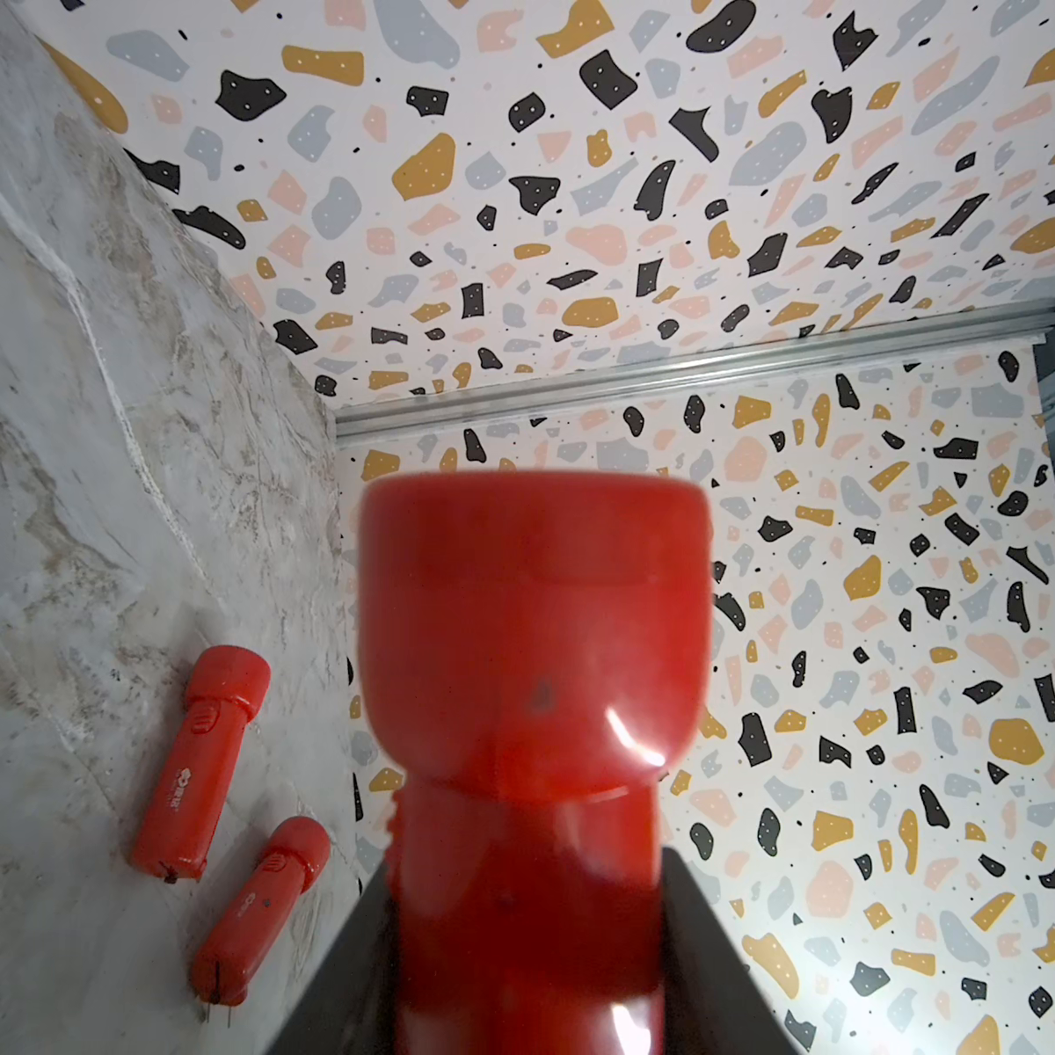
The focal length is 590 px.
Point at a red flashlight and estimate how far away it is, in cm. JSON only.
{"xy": [229, 675], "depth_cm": 36.3}
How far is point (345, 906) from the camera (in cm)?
58.4
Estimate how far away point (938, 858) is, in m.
0.701
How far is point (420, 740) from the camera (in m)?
0.068
